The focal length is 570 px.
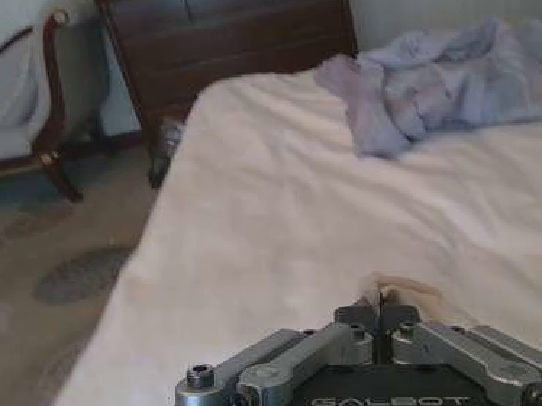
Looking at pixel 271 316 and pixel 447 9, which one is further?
pixel 447 9

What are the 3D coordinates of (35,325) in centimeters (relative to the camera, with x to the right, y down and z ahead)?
(-72.4, 37.9, 188.4)

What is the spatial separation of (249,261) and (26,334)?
1.47 metres

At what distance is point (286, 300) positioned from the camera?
0.53 m

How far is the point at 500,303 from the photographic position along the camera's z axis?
46.2 cm

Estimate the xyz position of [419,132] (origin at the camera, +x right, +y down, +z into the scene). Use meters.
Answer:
(0.218, -0.103, 0.816)

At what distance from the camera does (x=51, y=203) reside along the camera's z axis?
113.12 inches

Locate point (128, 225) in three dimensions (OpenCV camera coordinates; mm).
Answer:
(-575, 90, 2431)

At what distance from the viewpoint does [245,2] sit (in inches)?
105.58

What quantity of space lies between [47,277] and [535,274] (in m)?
1.98

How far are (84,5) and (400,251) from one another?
2.45 meters

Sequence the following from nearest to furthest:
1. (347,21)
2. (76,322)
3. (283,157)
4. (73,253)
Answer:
(283,157), (76,322), (73,253), (347,21)

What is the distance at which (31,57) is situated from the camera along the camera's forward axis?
2594mm

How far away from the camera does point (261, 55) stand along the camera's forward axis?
2784mm

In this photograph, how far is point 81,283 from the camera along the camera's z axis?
2063 mm

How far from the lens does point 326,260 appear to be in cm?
58.2

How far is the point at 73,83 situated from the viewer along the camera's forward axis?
2733mm

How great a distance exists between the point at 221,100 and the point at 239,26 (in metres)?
1.57

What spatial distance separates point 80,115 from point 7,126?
318mm

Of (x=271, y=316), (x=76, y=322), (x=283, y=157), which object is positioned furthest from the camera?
(x=76, y=322)

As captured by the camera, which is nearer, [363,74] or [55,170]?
[363,74]

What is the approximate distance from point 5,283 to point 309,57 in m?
1.63

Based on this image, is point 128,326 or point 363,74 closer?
point 128,326
